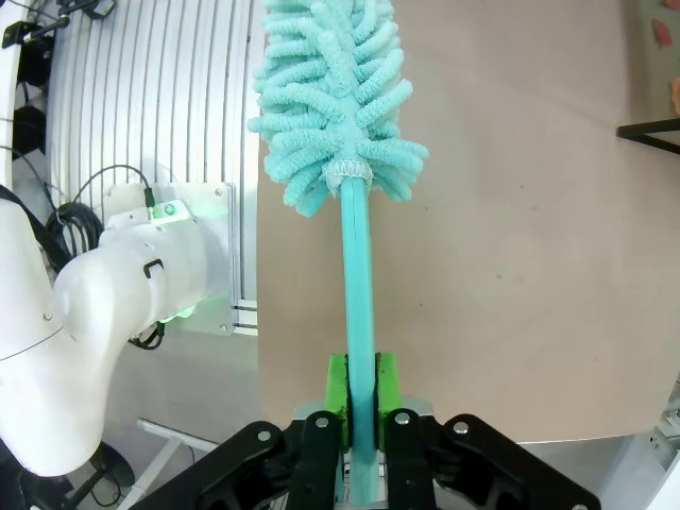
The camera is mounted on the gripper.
(1) how far past pixel (x=357, y=86) is pixel (x=611, y=53), depth-wise
Report lengths in centimetres.
Solution: 17.4
(2) Which is farther away in this picture, pixel (x=109, y=249) or the duster handle seen at (x=358, y=276)?
Solution: pixel (x=109, y=249)
(3) Depth to pixel (x=460, y=99), please. Report lengths in centimetres.
Solution: 34.6
(4) What's the depth to pixel (x=435, y=60)? Report lengths in centimetres.
Solution: 34.0
